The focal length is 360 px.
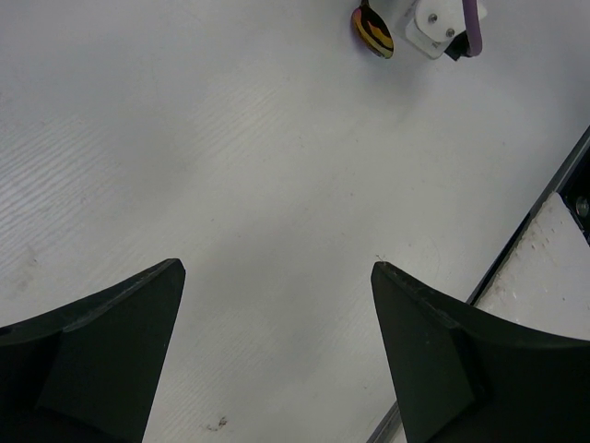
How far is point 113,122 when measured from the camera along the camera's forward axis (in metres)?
0.27

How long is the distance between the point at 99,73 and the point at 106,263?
0.461ft

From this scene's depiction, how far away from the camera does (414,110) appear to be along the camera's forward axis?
1.259 feet

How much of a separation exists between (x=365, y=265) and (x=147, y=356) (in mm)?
271

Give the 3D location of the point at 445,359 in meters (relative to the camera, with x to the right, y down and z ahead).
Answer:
(0.036, 0.030, 0.083)

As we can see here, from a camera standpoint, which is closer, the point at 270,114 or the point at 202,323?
the point at 202,323

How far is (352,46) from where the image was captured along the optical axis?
0.35 meters

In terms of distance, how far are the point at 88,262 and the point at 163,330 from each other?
16.7 centimetres

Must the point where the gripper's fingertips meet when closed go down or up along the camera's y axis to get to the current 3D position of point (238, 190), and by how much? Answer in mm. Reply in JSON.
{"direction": "up", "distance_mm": 48}

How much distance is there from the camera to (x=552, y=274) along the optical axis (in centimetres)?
47.2

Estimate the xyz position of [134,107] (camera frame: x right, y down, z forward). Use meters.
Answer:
(-0.120, -0.091, 0.273)

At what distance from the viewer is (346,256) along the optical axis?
1.145 ft

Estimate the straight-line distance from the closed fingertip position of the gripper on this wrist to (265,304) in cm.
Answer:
17.5

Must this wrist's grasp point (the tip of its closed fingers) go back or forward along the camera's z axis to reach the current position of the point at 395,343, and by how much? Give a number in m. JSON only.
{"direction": "back", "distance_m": 0.028}

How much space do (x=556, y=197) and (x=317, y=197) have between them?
35.8cm

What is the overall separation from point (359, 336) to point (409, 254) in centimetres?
10.2

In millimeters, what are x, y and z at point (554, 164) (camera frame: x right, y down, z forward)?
(357, -85, 482)

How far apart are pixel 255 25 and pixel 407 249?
260mm

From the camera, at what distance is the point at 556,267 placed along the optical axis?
476mm

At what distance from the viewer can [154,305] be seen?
0.12 metres

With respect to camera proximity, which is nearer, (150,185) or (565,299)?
(150,185)

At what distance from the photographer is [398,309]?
0.390 feet

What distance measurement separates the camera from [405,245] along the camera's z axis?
378 mm

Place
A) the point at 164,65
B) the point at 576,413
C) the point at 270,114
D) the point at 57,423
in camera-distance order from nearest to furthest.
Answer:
1. the point at 576,413
2. the point at 57,423
3. the point at 164,65
4. the point at 270,114

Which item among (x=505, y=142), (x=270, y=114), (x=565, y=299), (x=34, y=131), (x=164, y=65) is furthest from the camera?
(x=565, y=299)

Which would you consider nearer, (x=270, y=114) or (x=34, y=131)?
(x=34, y=131)

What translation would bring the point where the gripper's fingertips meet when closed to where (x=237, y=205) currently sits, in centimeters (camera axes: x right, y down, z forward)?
(-4.0, -3.5, 15.6)
